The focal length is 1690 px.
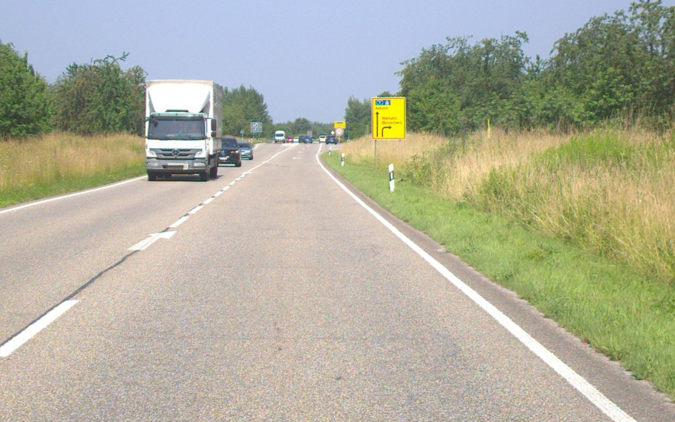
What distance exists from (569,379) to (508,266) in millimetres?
8431

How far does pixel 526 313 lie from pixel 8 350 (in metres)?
5.04

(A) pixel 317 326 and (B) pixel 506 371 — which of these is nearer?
(B) pixel 506 371

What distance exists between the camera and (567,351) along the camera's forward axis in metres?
12.5

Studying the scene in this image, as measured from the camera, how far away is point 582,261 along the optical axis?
2059cm

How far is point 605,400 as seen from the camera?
33.6 feet

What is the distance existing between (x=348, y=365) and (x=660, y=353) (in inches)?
84.5

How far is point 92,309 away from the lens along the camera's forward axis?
49.5 feet

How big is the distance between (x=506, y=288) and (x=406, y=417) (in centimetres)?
832

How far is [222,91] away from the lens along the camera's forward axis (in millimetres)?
64598

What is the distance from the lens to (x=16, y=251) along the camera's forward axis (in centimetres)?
2243

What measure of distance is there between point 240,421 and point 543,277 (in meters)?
8.76

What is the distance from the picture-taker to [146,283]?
17544 millimetres

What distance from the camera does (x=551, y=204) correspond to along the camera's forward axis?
29.5m

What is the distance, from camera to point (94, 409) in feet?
31.7

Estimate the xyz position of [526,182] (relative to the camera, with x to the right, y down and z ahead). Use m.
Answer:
(3.59, -0.54, 32.34)

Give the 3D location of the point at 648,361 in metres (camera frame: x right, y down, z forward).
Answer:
(2.13, 1.02, 11.68)

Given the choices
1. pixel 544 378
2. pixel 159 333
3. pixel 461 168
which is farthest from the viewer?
pixel 461 168

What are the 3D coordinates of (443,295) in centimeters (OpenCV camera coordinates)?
(105, 82, 1676)

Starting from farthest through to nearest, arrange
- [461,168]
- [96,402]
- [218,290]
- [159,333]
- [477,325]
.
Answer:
1. [461,168]
2. [218,290]
3. [477,325]
4. [159,333]
5. [96,402]

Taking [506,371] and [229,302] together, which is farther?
[229,302]

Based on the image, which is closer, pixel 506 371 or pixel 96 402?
pixel 96 402

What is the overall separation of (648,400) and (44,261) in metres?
11.6
